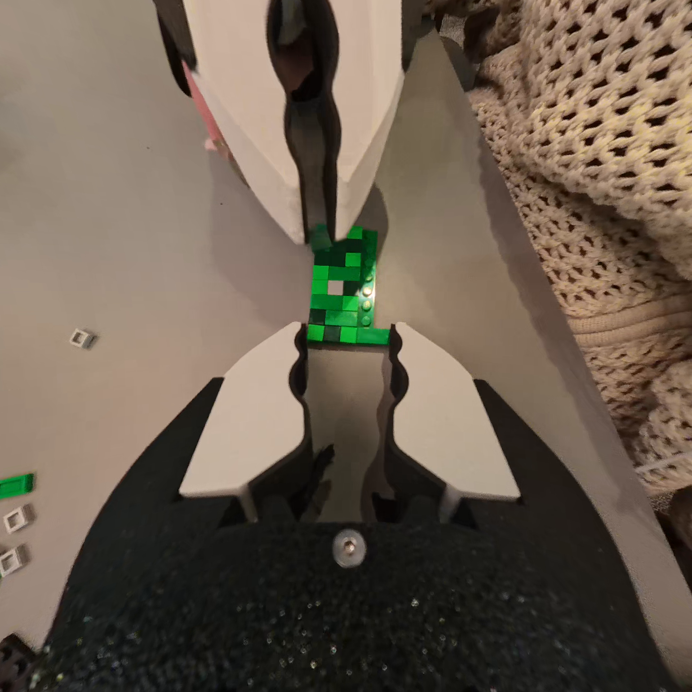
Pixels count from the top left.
The distance from the surface at 679,549 to the small brick located at 320,239 is 219 mm.
Relative to the camera, the small brick located at 320,239 sits at a depth of 112 mm.
The straight-line distance between the grey table located at 112,262 and the surface at 347,124 is 144 mm.
Judging by eye, the grey table located at 112,262 is 157 mm from the camera.
Of the pair the surface at 679,549 and the surface at 665,651, the one farther out is the surface at 679,549.
The surface at 196,137 lies at roughly 177 mm from the camera.
Ranking the surface at 1,418 and the surface at 347,124 by depth, the farther comes out as the surface at 1,418.
